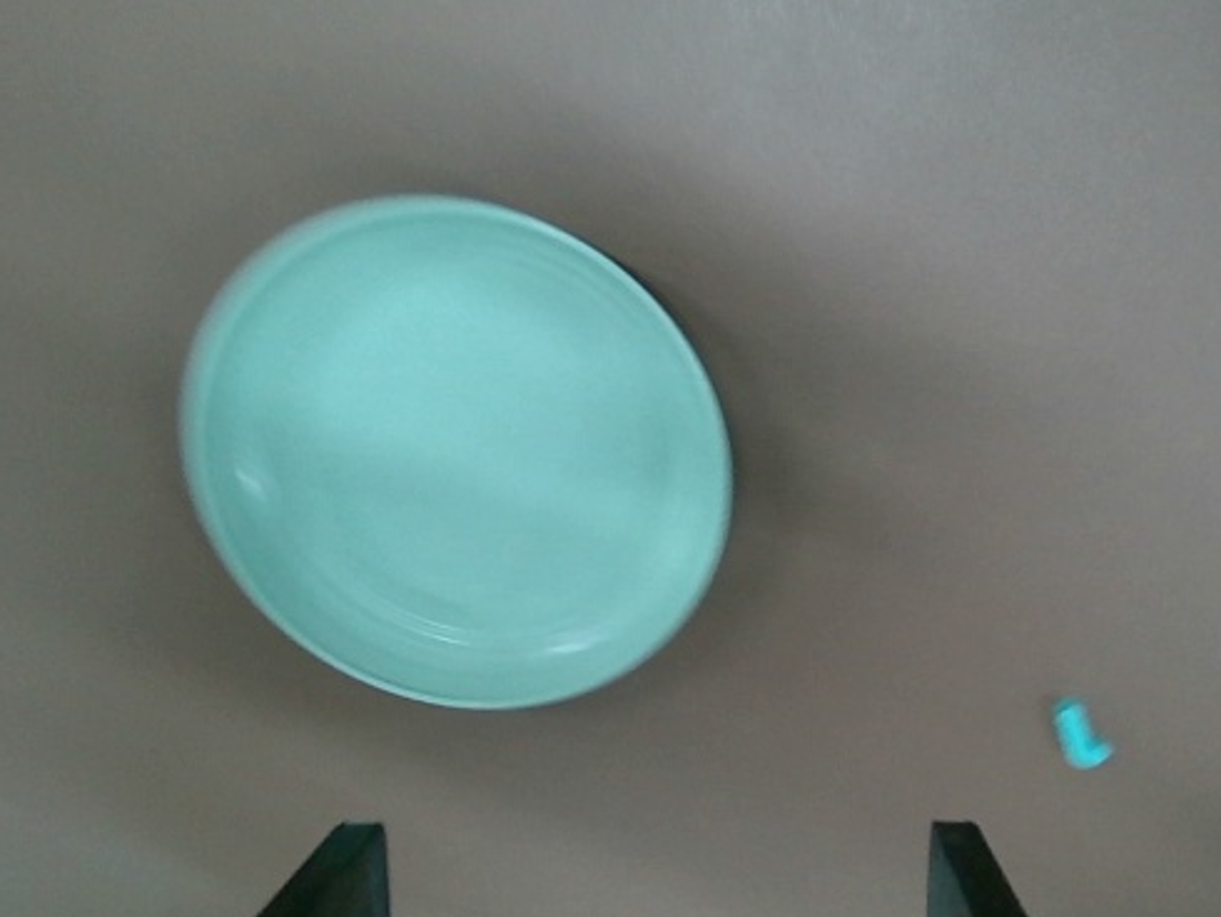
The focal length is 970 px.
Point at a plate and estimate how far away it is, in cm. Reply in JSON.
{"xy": [454, 439], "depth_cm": 37.3}
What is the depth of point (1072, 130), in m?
0.33
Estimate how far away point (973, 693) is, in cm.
41.4
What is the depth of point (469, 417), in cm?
37.0
